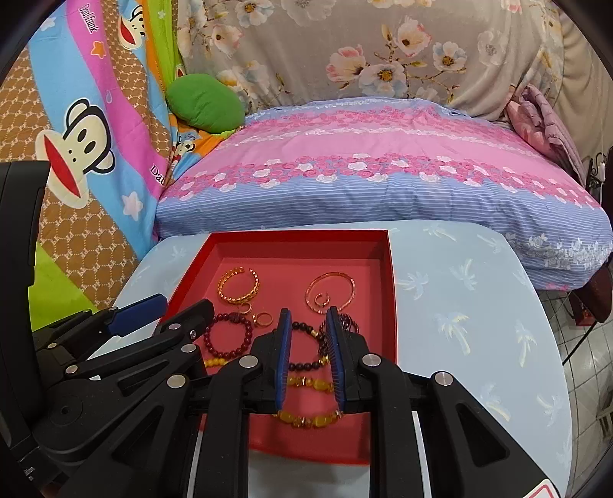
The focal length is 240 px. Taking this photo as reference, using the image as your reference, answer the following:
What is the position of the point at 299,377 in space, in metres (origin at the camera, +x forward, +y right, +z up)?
(0.205, -0.007, -0.113)

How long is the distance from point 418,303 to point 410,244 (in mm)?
99

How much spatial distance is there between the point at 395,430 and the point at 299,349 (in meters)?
0.195

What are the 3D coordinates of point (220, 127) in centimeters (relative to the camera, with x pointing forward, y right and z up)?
(74.6, -32.6, 48.6)

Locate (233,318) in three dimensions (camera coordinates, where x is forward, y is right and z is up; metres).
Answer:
(0.264, -0.088, -0.071)

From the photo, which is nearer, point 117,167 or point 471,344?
point 471,344

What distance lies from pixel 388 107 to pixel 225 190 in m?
0.775

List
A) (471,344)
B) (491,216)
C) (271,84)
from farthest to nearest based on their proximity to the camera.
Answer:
1. (271,84)
2. (491,216)
3. (471,344)

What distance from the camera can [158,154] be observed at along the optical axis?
1.602ft

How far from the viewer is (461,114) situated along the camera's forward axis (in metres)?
0.761

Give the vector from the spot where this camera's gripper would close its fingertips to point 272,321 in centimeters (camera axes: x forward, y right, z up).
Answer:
(13.2, -4.0, -3.6)

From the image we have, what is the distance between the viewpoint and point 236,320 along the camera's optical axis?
0.263 meters

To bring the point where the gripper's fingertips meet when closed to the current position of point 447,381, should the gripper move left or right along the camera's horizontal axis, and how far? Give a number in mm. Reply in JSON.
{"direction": "right", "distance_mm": 46}

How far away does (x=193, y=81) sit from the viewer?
0.638 metres

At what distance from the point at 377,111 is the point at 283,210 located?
2.223 ft

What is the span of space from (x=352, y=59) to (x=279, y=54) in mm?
315

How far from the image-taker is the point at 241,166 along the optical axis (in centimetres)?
51.7

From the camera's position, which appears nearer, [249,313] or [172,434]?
[172,434]

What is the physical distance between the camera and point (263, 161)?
0.517 meters

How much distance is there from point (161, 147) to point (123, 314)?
575 millimetres

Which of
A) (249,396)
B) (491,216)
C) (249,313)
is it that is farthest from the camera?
(491,216)

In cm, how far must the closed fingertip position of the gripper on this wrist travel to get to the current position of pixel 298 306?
14.4

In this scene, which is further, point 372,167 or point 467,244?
point 372,167

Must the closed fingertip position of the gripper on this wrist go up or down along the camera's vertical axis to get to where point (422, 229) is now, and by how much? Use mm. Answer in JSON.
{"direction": "up", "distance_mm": 80}

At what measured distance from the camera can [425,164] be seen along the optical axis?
1.384 feet

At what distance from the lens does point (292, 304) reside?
27.5 centimetres

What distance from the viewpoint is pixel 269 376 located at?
74 mm
